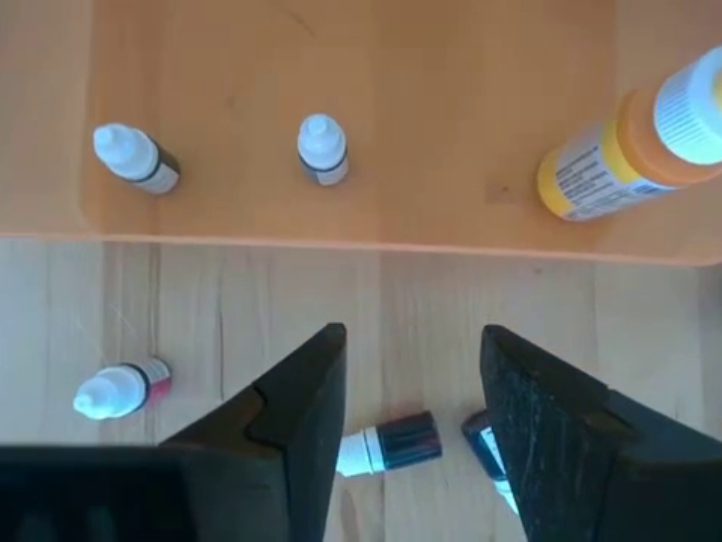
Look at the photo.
The horizontal offset in the image from the tool tip to the orange tray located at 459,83 is 0.027 m right.
To center the small bottle located at 136,158 on the tool axis, the gripper moves 0.094 m left and 0.033 m up.
The up/down move of the end effector in its own frame that lines it up with the orange tray is 0.058 m up.
The depth of the orange tray is 0.215 m.
